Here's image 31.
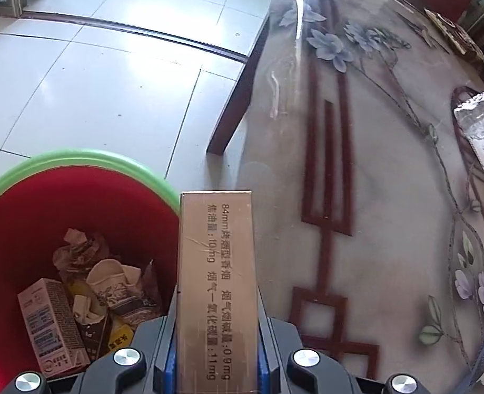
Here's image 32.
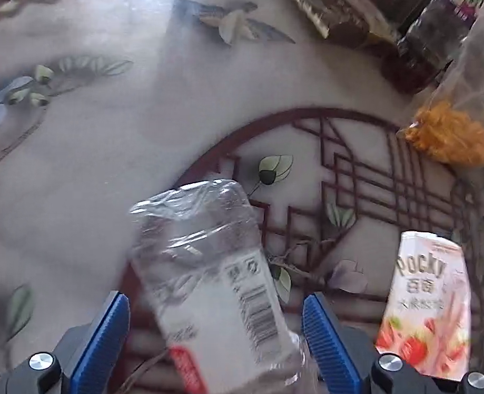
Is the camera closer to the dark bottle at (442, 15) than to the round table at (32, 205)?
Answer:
No
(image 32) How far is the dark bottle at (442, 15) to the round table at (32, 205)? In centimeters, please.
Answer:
Roughly 39.4 centimeters
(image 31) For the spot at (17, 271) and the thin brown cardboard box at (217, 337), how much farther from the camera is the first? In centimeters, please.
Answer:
Roughly 21.7 centimeters
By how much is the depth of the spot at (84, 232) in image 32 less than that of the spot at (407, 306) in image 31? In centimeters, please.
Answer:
4.3 centimeters
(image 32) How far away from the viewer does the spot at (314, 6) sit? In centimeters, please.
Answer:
Roughly 31.3 centimeters
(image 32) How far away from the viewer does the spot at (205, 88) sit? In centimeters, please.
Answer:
Roughly 24.3 centimeters
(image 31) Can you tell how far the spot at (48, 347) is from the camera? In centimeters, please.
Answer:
Roughly 28.2 centimeters
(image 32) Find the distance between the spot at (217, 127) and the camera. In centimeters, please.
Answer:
Roughly 22.9 centimeters
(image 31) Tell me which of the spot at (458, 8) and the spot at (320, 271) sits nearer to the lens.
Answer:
The spot at (320, 271)
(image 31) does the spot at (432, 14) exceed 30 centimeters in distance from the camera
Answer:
Yes
